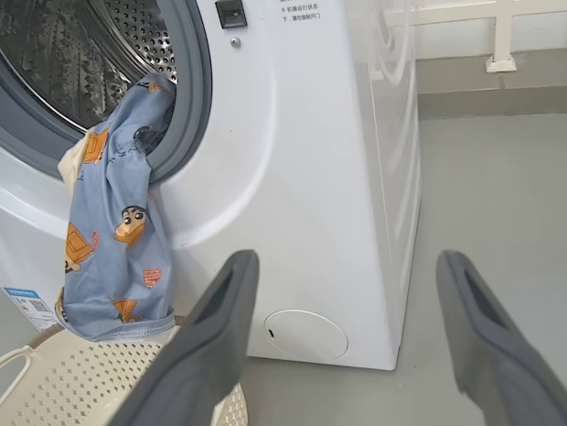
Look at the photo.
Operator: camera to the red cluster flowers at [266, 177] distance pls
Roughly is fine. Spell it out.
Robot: Not visible.
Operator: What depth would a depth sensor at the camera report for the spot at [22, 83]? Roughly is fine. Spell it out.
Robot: Fifty-eight centimetres.
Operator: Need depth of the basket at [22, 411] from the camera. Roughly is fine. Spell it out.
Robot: Fifty-nine centimetres.
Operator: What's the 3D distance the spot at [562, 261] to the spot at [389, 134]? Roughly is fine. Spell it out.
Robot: Thirty-nine centimetres.
